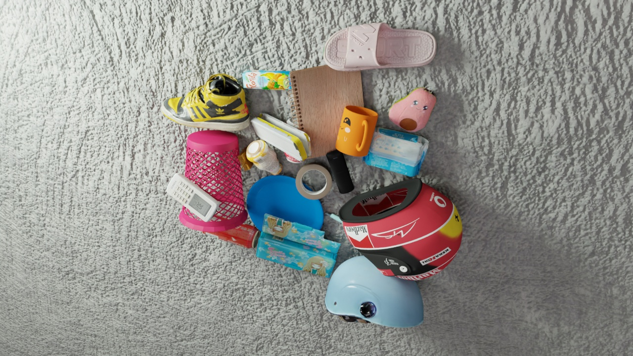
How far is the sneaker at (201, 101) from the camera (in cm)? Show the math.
Edges: (161, 104), (249, 115)
Physical span across the line of sight ≈ 22.0 cm
Apparent span = √((249 − 161)² + (115 − 104)²) = 89 px
Focal length ≈ 450 px
Distance from the camera = focal length × physical span ÷ apparent span = 450 × 22.0 ÷ 89 = 111.2 cm
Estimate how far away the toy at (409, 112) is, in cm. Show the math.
Edges: (424, 87), (401, 128)
Physical span across the line of sight ≈ 10.4 cm
Apparent span = √((424 − 401)² + (128 − 87)²) = 47 px
Distance from the camera = focal length × physical span ÷ apparent span = 450 × 10.4 ÷ 47 = 99.6 cm
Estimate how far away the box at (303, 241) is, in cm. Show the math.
Edges: (260, 235), (336, 258)
Physical span across the line of sight ≈ 22.3 cm
Apparent span = √((336 − 260)² + (258 − 235)²) = 79 px
Distance from the camera = focal length × physical span ÷ apparent span = 450 × 22.3 ÷ 79 = 127.0 cm
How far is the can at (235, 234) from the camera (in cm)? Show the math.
Edges: (204, 232), (253, 247)
Physical span across the line of sight ≈ 15.0 cm
Apparent span = √((253 − 204)² + (247 − 232)²) = 51 px
Distance from the camera = focal length × physical span ÷ apparent span = 450 × 15.0 ÷ 51 = 132.4 cm
